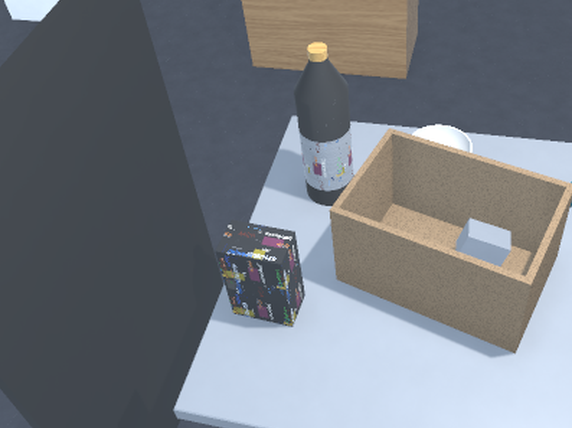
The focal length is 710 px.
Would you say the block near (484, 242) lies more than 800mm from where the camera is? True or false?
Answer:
True
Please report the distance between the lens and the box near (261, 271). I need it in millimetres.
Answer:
Around 1026mm
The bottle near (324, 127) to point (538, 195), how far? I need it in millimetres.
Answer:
Around 346mm
